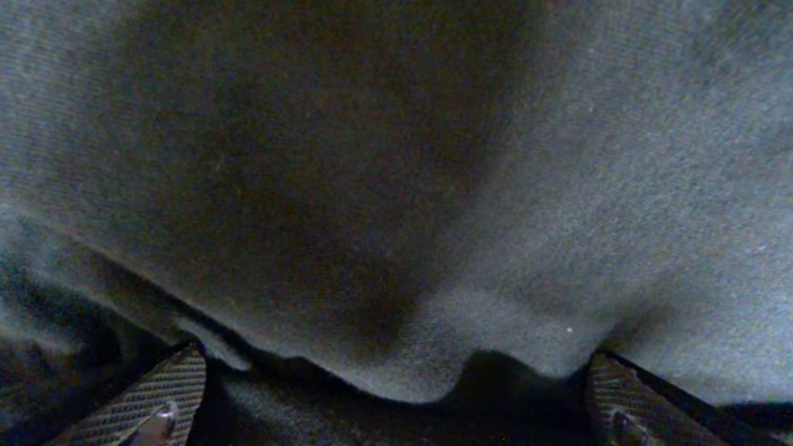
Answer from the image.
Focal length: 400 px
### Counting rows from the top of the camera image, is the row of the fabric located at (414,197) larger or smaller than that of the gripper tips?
smaller

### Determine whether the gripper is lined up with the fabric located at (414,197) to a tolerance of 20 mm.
nope

